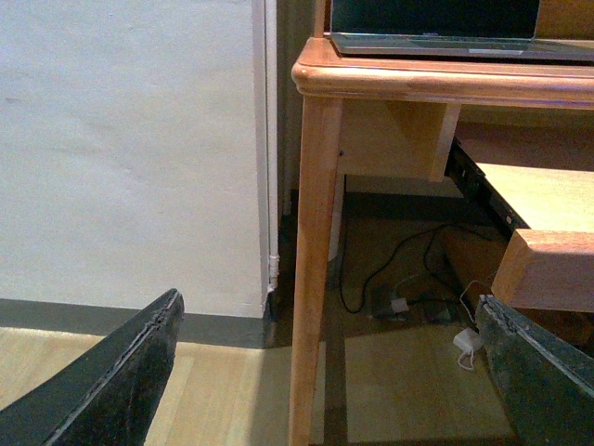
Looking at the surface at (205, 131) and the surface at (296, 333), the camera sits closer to the surface at (296, 333).
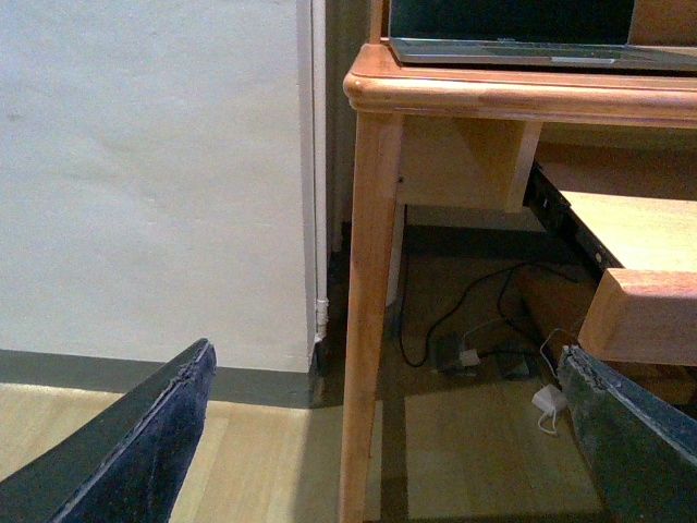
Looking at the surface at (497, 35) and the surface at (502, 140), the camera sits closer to the surface at (502, 140).
